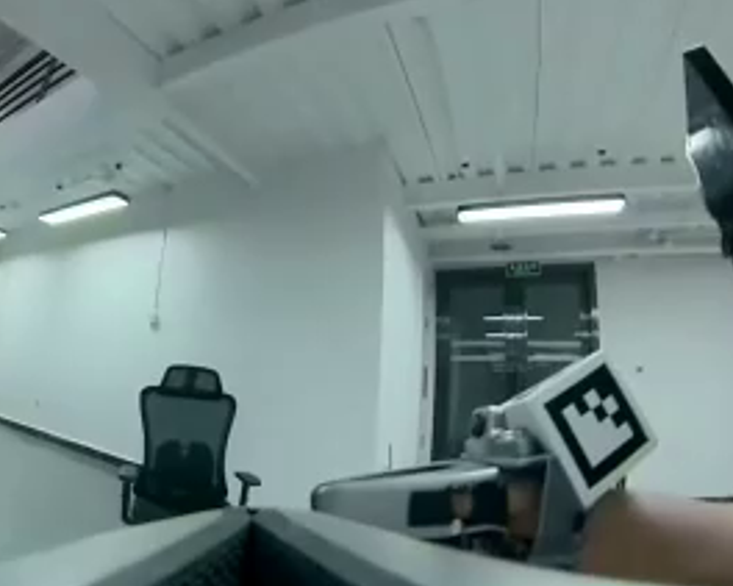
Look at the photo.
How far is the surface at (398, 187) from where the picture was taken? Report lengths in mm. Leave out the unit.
3369
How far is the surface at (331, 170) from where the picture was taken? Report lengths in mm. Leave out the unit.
2997
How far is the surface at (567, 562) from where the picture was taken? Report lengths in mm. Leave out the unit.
209
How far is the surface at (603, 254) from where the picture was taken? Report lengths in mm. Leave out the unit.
4458
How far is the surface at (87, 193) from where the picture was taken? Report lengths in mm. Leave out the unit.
3448
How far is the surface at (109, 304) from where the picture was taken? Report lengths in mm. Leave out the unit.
3391
